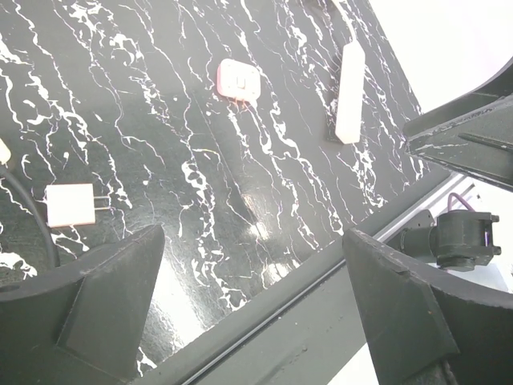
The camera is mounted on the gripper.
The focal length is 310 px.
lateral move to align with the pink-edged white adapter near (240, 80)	left 27 millimetres
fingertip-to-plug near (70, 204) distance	253 millimetres
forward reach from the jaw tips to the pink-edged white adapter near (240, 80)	349 millimetres
